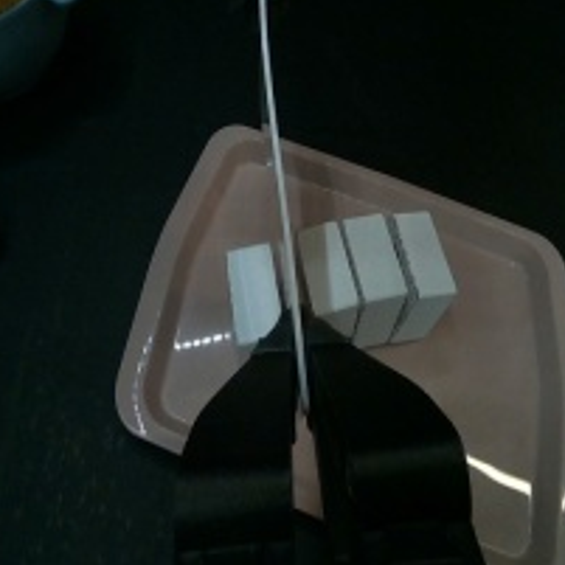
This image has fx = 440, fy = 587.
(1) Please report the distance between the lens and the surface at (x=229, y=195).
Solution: 24.3 centimeters
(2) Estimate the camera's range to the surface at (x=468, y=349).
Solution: 21.7 centimeters
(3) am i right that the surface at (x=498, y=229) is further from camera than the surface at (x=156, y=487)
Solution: yes
